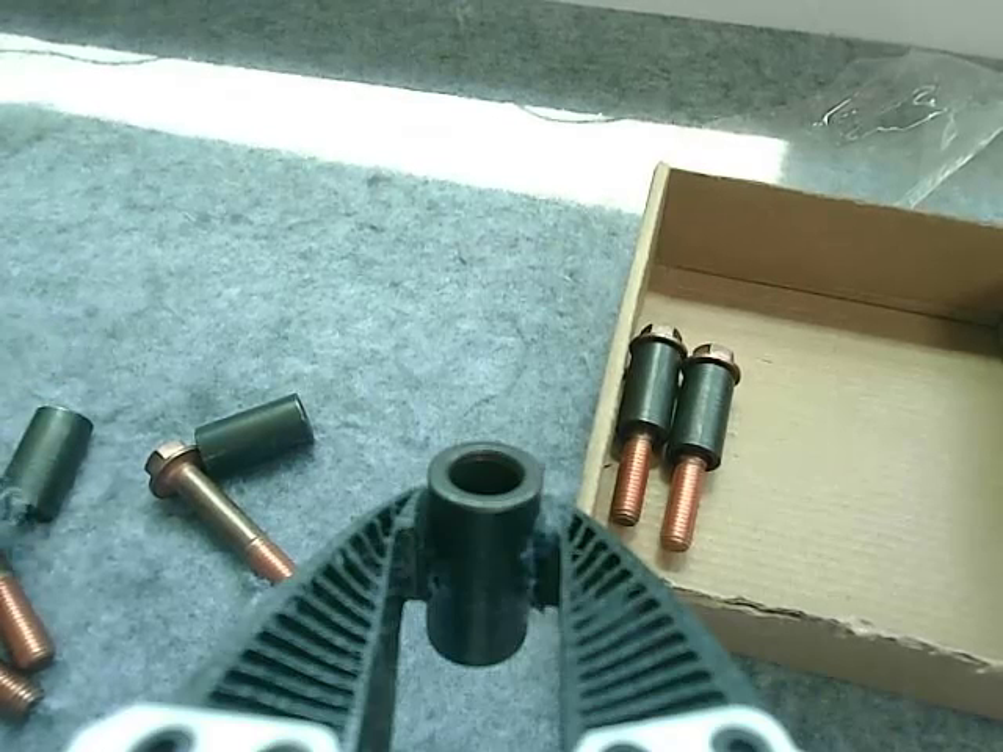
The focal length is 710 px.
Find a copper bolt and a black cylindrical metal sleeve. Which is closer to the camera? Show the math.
Copper bolt: at (173, 466), depth: about 22.3 cm
Black cylindrical metal sleeve: at (464, 580), depth: about 11.5 cm
Comparison: 11.5 < 22.3
Closer: black cylindrical metal sleeve
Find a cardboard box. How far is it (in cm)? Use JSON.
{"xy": [843, 560], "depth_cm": 22.5}
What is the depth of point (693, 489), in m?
0.227
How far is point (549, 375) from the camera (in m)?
0.264
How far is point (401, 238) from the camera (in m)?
0.303
